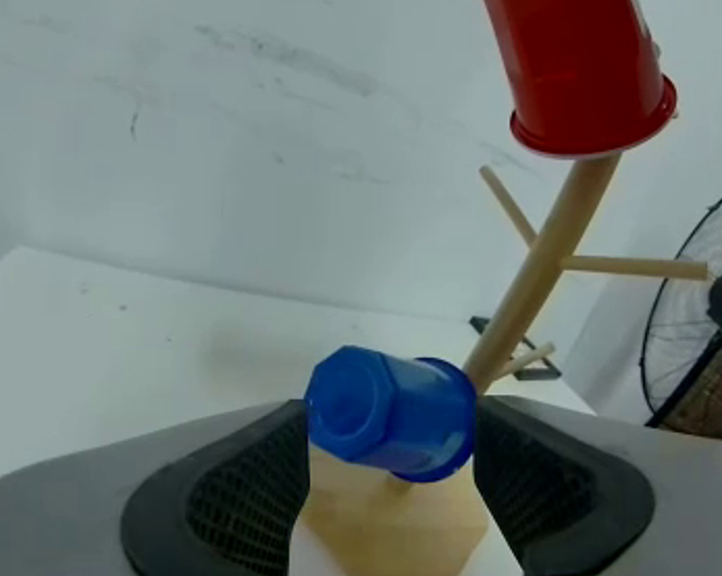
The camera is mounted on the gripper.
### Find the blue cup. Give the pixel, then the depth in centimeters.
(x=388, y=410), 12.0 cm

